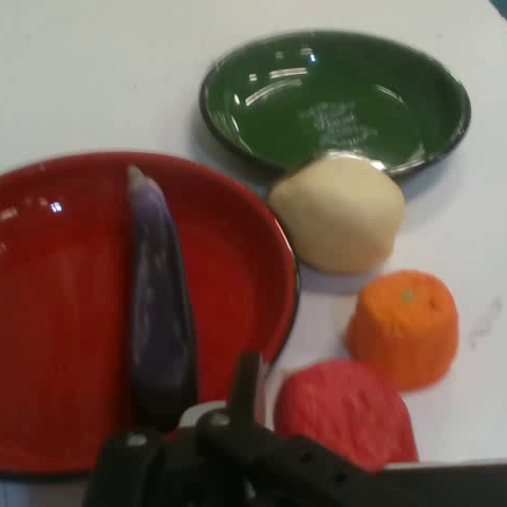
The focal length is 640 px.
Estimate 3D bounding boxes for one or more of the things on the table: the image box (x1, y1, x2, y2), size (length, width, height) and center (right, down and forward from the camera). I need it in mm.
- beige toy potato: [268, 156, 405, 274], [80, 59, 63], [55, -19, 420] mm

